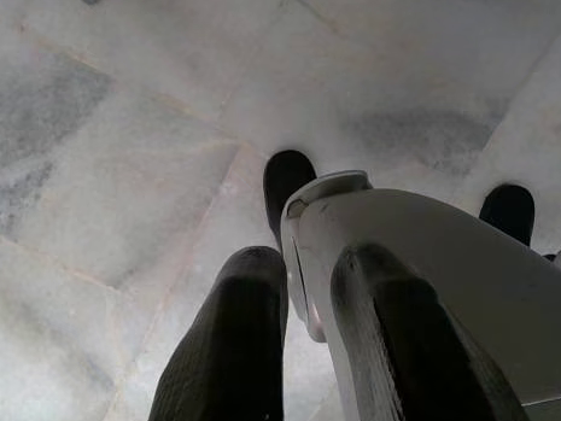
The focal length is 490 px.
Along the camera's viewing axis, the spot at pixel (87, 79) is 61.2 cm out.
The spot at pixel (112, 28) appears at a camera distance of 60.7 cm.
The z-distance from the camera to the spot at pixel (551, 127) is 64.0 cm.
